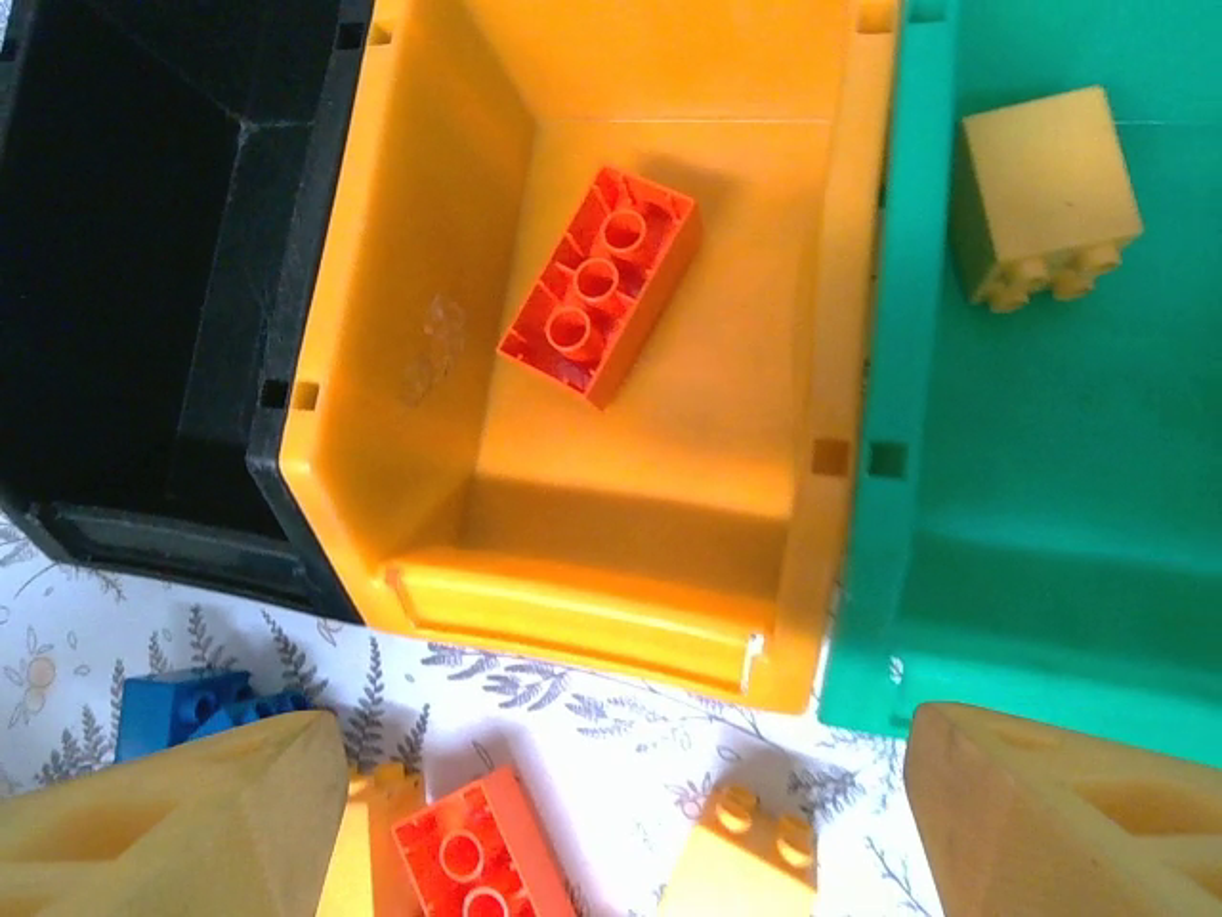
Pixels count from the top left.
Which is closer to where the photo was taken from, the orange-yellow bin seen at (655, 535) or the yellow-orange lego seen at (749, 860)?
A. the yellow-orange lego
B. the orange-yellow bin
A
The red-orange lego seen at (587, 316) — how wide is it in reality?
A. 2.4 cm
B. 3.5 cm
B
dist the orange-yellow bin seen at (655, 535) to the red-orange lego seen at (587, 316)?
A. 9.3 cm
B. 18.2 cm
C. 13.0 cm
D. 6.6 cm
D
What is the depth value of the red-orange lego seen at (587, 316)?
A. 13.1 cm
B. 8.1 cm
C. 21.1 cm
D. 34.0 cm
C
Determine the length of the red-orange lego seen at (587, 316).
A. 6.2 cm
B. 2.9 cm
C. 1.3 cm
A
